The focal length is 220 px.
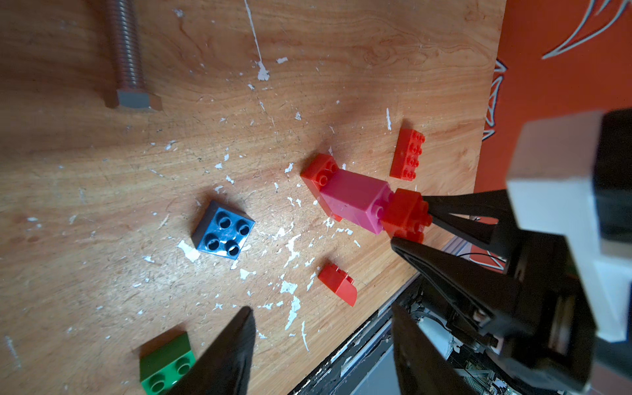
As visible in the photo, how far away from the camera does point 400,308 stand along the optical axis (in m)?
0.10

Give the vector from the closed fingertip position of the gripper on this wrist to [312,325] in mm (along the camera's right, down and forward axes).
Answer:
(-9, 108, 185)

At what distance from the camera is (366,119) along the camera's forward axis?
260mm

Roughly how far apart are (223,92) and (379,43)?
185mm

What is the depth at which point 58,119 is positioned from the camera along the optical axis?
0.372 feet

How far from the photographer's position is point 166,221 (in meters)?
0.15

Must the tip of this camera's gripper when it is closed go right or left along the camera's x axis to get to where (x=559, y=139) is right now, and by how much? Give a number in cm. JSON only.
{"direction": "right", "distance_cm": 9.9}

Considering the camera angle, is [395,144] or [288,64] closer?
[288,64]

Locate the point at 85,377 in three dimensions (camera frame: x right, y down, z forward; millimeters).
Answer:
(-153, 114, 145)

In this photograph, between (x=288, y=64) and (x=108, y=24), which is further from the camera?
(x=288, y=64)

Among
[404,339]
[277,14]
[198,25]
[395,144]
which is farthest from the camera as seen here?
[395,144]

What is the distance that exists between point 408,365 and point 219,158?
0.16m

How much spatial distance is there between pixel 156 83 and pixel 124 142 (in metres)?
0.04

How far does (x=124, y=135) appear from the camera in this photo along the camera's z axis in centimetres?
13.1

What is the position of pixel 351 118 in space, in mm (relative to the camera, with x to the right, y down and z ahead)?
(35, -75, 244)

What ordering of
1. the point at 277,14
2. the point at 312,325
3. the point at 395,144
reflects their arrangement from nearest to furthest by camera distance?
the point at 277,14 < the point at 312,325 < the point at 395,144

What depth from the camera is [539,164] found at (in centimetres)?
8.9

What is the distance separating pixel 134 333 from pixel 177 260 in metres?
0.05

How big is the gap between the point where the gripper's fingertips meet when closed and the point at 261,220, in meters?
0.12

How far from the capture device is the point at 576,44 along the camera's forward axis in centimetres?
43.6

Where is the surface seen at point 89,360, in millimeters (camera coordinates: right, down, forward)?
(-150, 103, 144)

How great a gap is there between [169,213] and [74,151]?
5.6cm

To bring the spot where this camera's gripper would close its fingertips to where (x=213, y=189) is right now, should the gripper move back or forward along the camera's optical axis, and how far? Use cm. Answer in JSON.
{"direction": "forward", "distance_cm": 7.4}

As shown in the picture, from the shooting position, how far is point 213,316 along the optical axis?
7.57 inches

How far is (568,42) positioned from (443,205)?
546mm

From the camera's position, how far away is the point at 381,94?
267 millimetres

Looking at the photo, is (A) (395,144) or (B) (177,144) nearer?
(B) (177,144)
